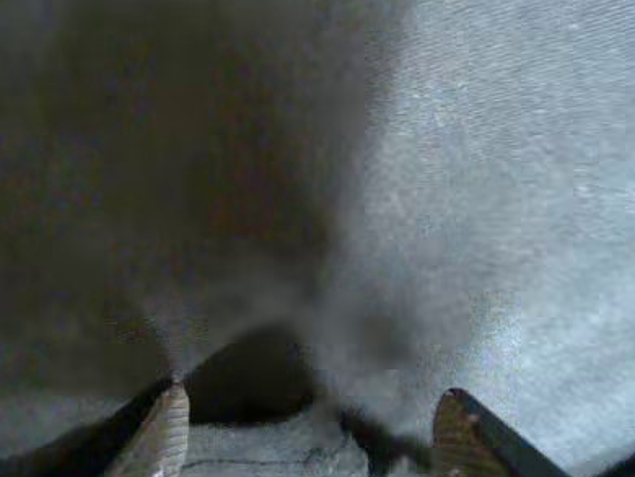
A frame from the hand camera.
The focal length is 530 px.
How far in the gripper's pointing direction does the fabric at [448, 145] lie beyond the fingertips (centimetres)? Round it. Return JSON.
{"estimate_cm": 2}
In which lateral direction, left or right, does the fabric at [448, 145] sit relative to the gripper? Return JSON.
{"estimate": "right"}
